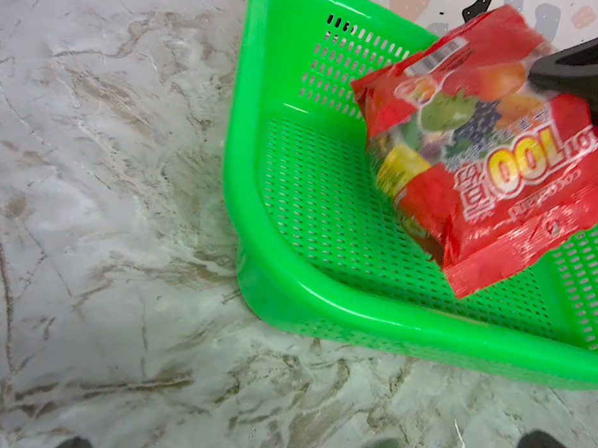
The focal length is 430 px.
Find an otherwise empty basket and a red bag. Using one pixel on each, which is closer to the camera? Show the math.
Otherwise empty basket: pixel (430, 338), depth ≈ 18.7 cm
Red bag: pixel (497, 144), depth ≈ 23.9 cm
Depths: 18.7 < 23.9
Closer to the camera: otherwise empty basket
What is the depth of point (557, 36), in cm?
55.6
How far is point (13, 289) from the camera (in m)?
0.210
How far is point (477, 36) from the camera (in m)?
0.285
